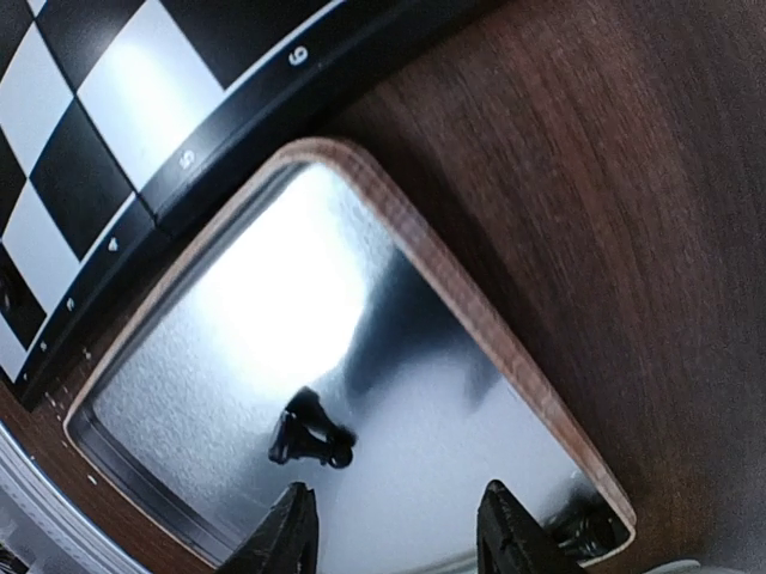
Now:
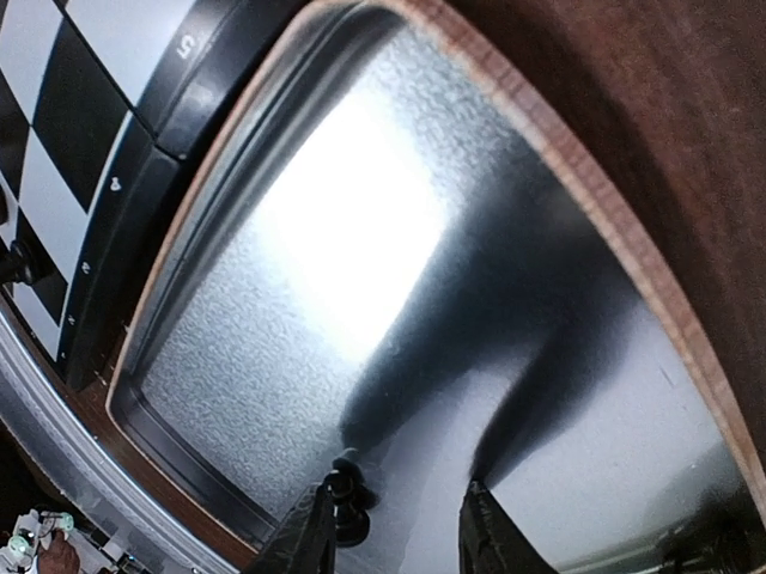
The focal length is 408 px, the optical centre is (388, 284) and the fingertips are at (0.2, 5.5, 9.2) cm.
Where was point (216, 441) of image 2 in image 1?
[163, 454]
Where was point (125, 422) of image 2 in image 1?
[79, 440]
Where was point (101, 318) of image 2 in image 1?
[71, 347]
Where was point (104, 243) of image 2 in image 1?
[93, 287]
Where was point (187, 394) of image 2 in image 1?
[141, 412]
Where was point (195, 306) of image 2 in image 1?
[160, 340]
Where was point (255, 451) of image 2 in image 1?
[199, 460]
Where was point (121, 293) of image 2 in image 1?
[92, 327]
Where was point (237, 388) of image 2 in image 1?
[189, 406]
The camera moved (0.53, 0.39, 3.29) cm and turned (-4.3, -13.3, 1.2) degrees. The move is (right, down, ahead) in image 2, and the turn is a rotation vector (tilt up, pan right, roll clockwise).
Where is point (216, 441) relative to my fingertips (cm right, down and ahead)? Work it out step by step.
Match in image 1: (163, 454)
Lens distortion: too large to triangulate
Estimated depth ≈ 12.8 cm
Right of the camera ≈ -6.1 cm
Down from the camera ≈ 5.6 cm
Offset = (right, down, depth) - fingertips = (-6.1, 5.6, 12.8) - (0.2, 5.5, 9.2) = (-6.3, 0.1, 3.6) cm
Would closing now pinch that exact spot? no
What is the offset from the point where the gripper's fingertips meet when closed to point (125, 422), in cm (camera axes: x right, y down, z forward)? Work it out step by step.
Match in image 1: (79, 440)
Lens distortion: too large to triangulate
Estimated depth ≈ 12.7 cm
Right of the camera ≈ -10.1 cm
Down from the camera ≈ 5.3 cm
Offset = (right, down, depth) - fingertips = (-10.1, 5.3, 12.7) - (0.2, 5.5, 9.2) = (-10.3, -0.2, 3.5) cm
Would closing now pinch that exact spot? no
